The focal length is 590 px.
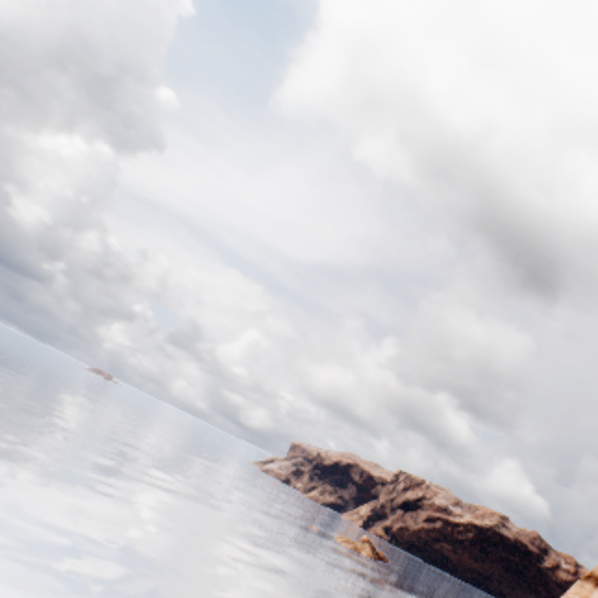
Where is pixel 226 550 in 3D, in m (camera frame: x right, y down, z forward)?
(-4.91, 18.09, 41.37)

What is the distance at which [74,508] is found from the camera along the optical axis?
3522 centimetres

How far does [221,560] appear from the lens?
37.8 meters

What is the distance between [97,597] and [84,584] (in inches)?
44.4

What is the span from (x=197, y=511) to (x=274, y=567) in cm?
1124

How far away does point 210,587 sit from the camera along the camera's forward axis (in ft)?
100

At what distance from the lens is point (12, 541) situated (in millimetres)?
25594

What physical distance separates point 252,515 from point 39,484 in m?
32.5

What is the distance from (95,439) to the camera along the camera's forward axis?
2694 inches

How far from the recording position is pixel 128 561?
1154 inches

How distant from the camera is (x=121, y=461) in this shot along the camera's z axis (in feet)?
200

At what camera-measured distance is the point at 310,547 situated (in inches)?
2402

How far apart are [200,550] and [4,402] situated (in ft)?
118

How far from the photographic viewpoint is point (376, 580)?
58.8 m

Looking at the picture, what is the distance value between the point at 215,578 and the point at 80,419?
5440cm

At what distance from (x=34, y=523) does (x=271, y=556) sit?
2223cm

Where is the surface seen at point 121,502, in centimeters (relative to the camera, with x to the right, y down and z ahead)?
(-1182, 1437, 4196)

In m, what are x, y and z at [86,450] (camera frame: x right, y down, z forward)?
(-19.05, 14.68, 57.88)
